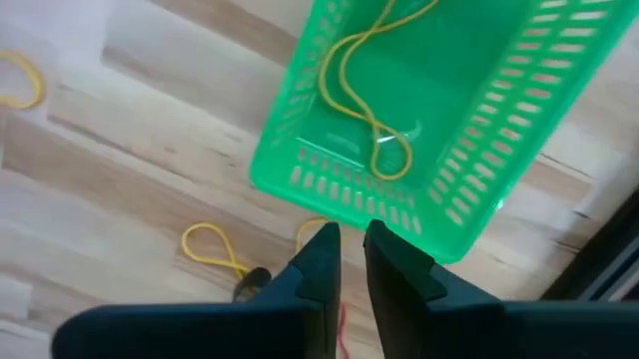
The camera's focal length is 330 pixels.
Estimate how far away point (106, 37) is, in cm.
17.8
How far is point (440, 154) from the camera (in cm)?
19.7
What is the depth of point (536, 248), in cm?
22.5
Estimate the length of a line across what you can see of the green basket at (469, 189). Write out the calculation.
True span ~ 11.3 cm
Edge pixels: (302, 35), (549, 136)
Apparent span = sqrt((549 - 302)**2 + (136 - 35)**2) = 267 px
